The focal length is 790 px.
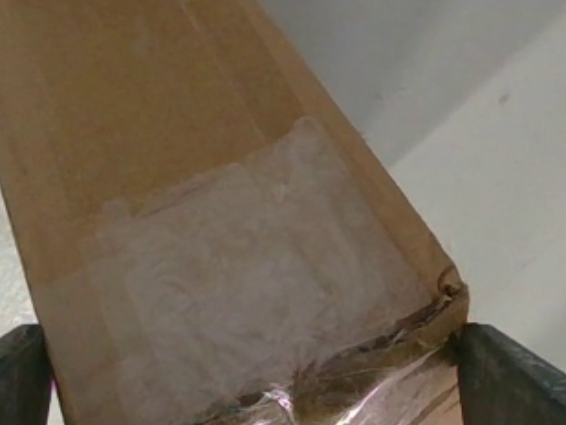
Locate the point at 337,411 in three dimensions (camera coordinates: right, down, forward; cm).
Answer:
(0.9, 3.4, 13.5)

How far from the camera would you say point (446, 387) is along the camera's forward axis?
146 mm

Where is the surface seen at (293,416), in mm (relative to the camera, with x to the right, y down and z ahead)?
(2, 34, 131)

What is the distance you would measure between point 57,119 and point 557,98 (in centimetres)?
26.0

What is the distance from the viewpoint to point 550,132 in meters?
0.379

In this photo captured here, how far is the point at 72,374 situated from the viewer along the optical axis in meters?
0.133

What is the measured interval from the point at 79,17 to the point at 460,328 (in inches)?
4.84

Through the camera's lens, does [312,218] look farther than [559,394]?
Yes

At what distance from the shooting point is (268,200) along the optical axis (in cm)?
14.8

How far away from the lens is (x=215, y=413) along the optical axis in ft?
0.412

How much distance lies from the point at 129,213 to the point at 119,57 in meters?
0.049

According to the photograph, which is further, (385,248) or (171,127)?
(171,127)

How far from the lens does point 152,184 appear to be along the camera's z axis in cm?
15.4

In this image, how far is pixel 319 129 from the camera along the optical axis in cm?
15.8

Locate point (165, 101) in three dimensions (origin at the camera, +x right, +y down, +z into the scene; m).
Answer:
(-0.025, -0.024, 0.170)

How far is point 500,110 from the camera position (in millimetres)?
356

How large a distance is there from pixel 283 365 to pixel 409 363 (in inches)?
0.92

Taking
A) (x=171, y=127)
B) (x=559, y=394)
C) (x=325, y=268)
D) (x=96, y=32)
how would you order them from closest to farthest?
1. (x=559, y=394)
2. (x=325, y=268)
3. (x=171, y=127)
4. (x=96, y=32)

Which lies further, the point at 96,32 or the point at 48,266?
the point at 96,32

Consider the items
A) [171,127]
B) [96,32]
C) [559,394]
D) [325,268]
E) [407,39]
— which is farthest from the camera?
[407,39]

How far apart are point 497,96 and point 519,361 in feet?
0.812

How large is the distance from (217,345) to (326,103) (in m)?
0.059

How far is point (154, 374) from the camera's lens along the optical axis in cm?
13.0
